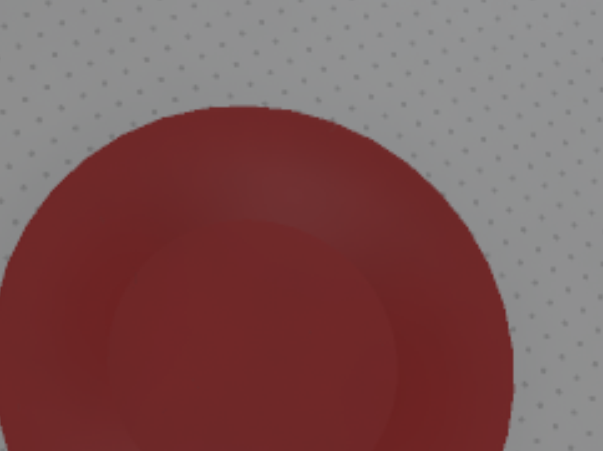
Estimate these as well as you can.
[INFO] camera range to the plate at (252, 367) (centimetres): 45.6
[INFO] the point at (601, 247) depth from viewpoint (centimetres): 51.2
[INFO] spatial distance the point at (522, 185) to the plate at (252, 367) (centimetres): 14.6
